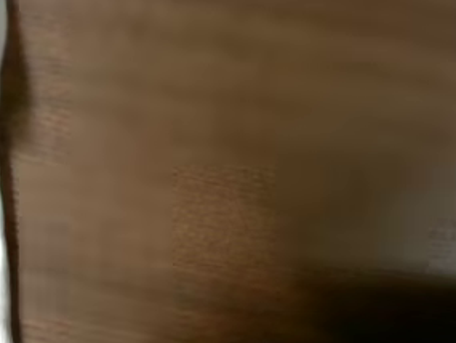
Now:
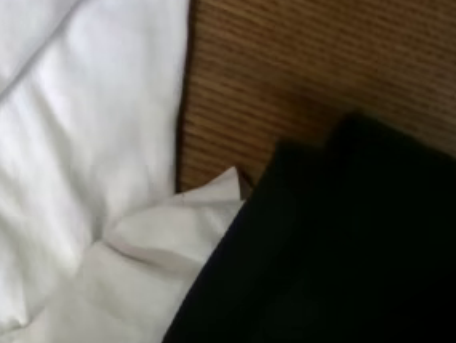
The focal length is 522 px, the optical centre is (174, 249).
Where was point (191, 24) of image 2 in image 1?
[12, 232]
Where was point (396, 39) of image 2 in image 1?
[198, 225]
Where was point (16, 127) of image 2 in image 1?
out of view
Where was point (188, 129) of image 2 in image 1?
[23, 320]
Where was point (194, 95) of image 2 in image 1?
[24, 291]
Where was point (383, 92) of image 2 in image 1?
[196, 269]
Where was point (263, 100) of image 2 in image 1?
[89, 288]
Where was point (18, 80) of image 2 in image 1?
out of view
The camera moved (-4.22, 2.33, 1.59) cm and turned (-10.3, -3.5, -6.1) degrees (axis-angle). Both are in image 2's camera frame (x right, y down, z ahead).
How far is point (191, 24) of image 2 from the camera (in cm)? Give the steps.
Same point in image 1: (12, 232)
Lens distortion: small
Corrected for the turn = (12, 232) rotated by (10.3, 3.5, 6.1) degrees = (51, 122)
Disparity in x = 51 − 191 = -140 px
Pixels from centre = 51 − 174 = -123 px
Depth = (focal length × move right − pixels from centre × move ahead) ÷ disparity = (522 × (-4.22) − (-123) × 1.59) ÷ (-140) = (-2202.84 − (-195.57)) ÷ (-140) = -2007.27 ÷ (-140) = 14.3 cm
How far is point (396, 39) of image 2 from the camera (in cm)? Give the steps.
Same point in image 1: (198, 225)
Lens distortion: small
Corrected for the turn = (198, 225) rotated by (10.3, 3.5, 6.1) degrees = (239, 133)
Disparity in x = 239 − 396 = -157 px
Pixels from centre = 239 − 174 = 65 px
Depth = (focal length × move right − pixels from centre × move ahead) ÷ disparity = (522 × (-4.22) − 65 × 1.59) ÷ (-157) = (-2202.84 − 103.35) ÷ (-157) = -2306.19 ÷ (-157) = 14.7 cm
